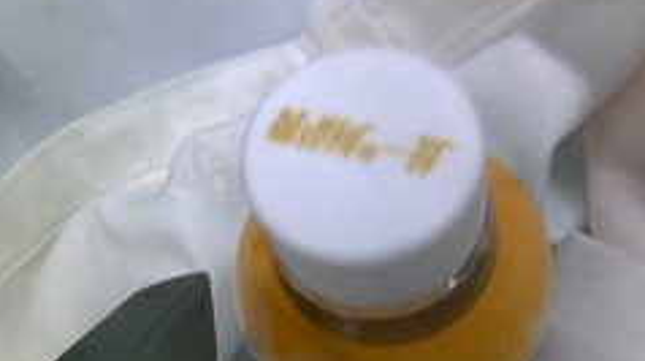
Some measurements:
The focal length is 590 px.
Width-wise, the cap comes in at 2.8 cm.
Measured from the camera, the cap is 6.7 cm away.
